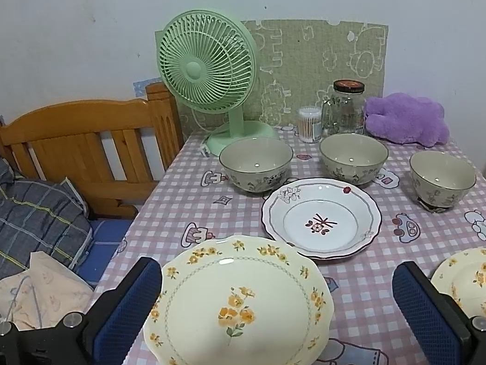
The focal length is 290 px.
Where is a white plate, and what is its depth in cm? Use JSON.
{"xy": [323, 218], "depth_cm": 44.7}
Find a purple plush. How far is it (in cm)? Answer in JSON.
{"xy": [398, 117], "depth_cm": 64.3}
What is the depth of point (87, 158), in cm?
82.8
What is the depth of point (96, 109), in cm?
72.2
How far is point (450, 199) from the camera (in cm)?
40.1
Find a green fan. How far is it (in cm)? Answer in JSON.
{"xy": [205, 50], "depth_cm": 45.5}
